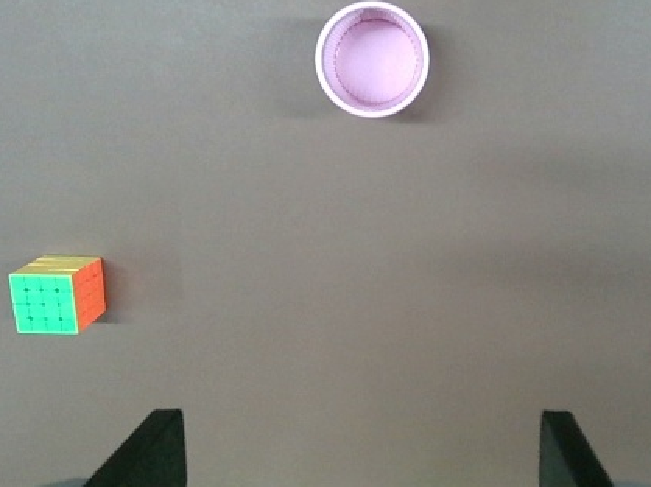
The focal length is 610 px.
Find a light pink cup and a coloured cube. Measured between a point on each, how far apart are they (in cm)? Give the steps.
Light pink cup: at (373, 52), depth ≈ 56.0 cm
Coloured cube: at (58, 291), depth ≈ 56.1 cm
Gap in the image plane ≈ 37.0 cm
Depth gap = 56.1 - 56.0 = 0.1 cm
Distance = √(gap in the image plane² + depth gap²) = √(37.0² + 0.1²) = 37.0 cm
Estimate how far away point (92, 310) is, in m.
0.60
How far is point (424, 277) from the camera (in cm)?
62.1
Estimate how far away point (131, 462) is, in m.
0.12
